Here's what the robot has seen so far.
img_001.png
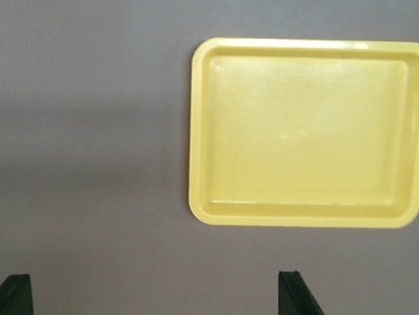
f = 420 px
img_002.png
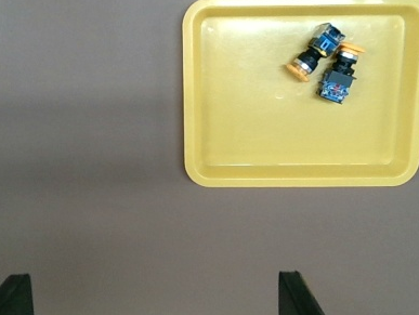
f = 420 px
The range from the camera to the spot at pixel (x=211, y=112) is 61.1 cm.
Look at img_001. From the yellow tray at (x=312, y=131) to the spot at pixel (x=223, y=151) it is 13.1 cm.
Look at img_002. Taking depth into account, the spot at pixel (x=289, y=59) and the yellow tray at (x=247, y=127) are 11.4 cm apart.
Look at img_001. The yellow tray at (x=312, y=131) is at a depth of 61.6 cm.
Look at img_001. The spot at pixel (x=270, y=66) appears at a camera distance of 59.1 cm.
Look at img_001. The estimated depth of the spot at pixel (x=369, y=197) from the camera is 64.5 cm.
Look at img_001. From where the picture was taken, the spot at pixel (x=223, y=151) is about 61.6 cm away.
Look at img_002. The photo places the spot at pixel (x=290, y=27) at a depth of 58.1 cm.
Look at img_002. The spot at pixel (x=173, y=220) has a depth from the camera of 65.5 cm.
